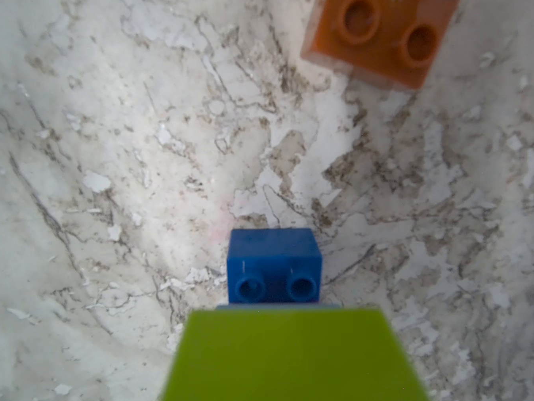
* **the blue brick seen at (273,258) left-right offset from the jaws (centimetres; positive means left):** -0.2
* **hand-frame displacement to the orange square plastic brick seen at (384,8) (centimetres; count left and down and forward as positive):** (-2.8, -9.8, 1.4)
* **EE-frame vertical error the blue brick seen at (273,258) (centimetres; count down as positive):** -3.3
